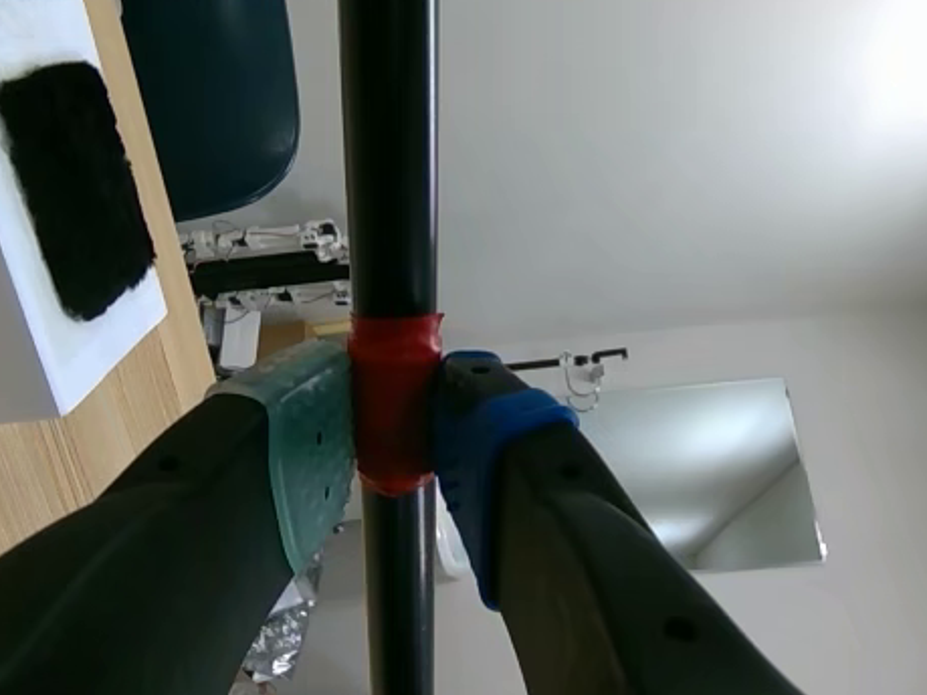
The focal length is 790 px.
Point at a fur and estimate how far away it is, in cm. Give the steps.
Position in the image: (71, 186)
Endpoints: (38, 67), (116, 301)
Size in the image = √((116 - 38)² + (301 - 67)²) = 247 px
Real size ≈ 9.2 cm
Depth = focal length · real size / size in the image = 790 · 9.2 / 247 = 29.4 cm
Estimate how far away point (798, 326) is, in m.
2.717
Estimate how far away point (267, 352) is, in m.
2.469
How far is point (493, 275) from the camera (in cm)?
235.2
